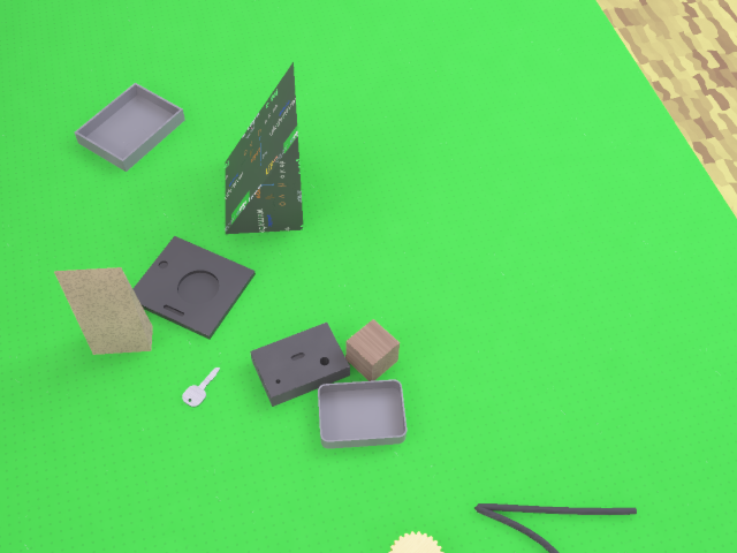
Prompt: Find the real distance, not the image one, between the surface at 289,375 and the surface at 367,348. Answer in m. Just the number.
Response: 0.09

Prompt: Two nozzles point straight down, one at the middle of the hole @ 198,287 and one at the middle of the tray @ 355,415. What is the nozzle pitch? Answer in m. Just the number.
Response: 0.24

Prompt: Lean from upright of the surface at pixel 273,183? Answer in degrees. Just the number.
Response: 0

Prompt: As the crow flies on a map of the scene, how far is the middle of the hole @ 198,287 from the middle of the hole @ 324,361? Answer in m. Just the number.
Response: 0.18

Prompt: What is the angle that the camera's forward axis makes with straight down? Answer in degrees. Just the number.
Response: 34

